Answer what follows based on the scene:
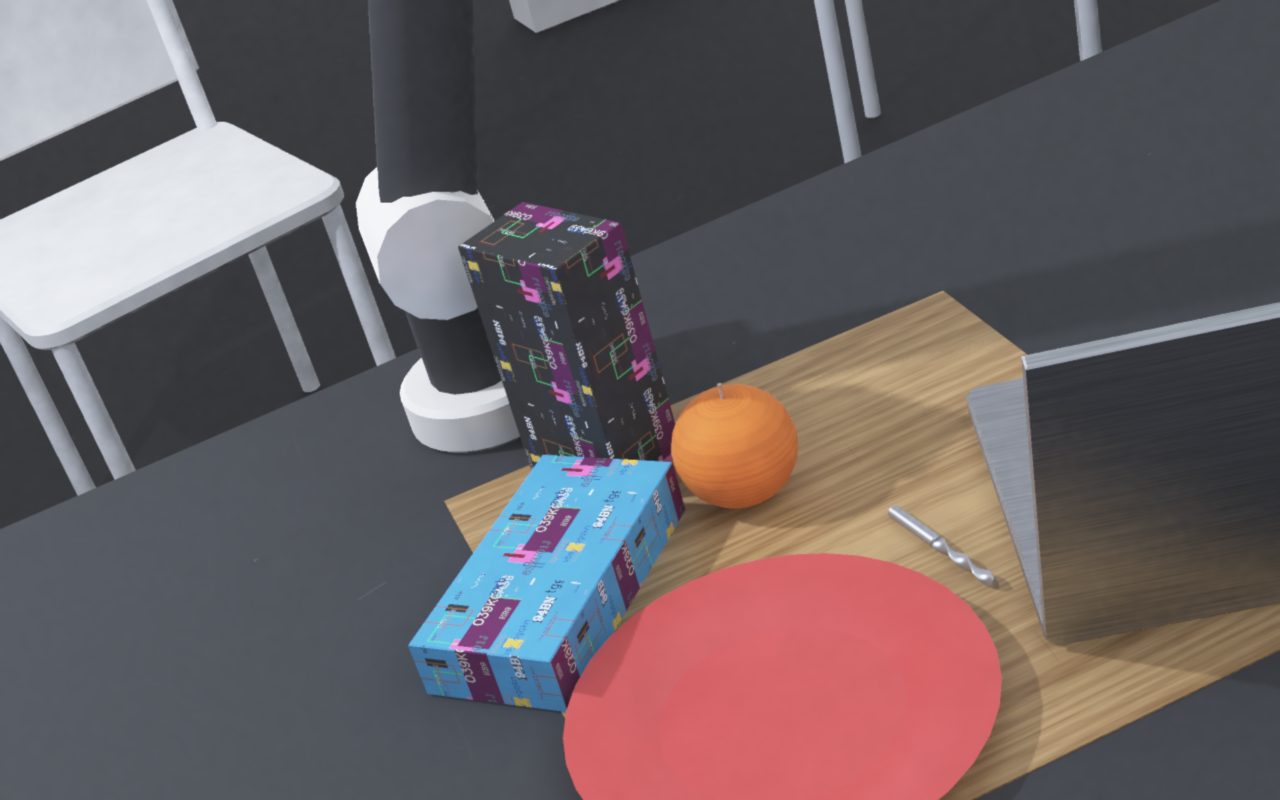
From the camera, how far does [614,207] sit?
307.2cm

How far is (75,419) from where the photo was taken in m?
2.883

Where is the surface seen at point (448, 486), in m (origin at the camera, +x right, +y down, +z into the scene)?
(-0.126, 0.057, 1.153)

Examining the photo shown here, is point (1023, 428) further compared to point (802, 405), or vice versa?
point (802, 405)

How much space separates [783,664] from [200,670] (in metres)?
0.361

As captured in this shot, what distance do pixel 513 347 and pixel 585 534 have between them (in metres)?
0.138

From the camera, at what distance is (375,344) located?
2.372 m

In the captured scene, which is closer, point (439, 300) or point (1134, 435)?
point (1134, 435)

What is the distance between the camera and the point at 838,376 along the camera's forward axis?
1.152m

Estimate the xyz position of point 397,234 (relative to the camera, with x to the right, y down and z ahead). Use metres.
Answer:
(-0.151, -0.103, 1.092)

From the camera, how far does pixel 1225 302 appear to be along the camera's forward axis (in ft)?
3.677

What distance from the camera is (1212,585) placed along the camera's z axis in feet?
2.847

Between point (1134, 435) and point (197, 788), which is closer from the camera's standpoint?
point (1134, 435)

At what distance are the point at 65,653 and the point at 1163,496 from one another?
67.6cm

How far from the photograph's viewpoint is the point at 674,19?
376.2 cm

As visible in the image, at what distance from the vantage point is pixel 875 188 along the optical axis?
1362mm

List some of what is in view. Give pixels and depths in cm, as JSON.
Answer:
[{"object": "box", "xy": [549, 581], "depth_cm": 97.8}]

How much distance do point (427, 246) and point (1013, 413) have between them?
37.6 cm
